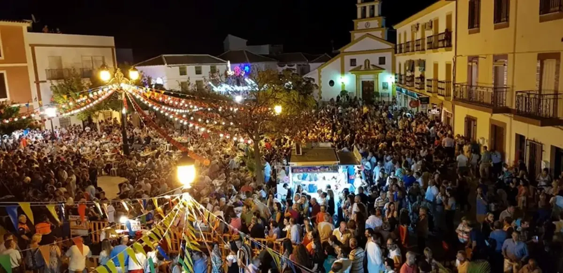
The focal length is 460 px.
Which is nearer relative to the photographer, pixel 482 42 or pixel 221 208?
pixel 221 208

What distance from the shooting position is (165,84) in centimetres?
4634

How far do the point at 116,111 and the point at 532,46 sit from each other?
27.4 m

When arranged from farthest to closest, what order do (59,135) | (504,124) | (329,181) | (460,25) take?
(59,135) → (460,25) → (504,124) → (329,181)

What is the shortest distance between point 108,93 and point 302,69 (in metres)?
40.6

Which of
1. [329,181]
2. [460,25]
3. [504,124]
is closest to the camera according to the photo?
[329,181]

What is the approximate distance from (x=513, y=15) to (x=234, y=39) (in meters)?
50.4

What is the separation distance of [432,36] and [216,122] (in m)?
12.0

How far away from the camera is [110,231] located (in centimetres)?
978

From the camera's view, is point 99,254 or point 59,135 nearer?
point 99,254

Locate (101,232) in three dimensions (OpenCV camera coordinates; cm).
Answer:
(-388, 208, 995)

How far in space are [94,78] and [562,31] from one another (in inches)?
1178

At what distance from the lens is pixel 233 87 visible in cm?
2544

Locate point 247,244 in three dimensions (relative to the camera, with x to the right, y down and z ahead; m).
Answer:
(-0.63, 2.02, 8.60)

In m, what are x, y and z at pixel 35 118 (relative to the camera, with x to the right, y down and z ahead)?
(-14.72, -1.08, 27.64)

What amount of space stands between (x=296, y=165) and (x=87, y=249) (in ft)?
18.9

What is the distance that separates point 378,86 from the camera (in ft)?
141

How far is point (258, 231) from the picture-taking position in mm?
9484

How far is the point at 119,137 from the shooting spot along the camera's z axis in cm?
2266

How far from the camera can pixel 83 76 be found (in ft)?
112

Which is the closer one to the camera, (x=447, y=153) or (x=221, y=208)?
(x=221, y=208)

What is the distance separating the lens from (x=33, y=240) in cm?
862

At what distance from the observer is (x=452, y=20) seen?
67.0 feet
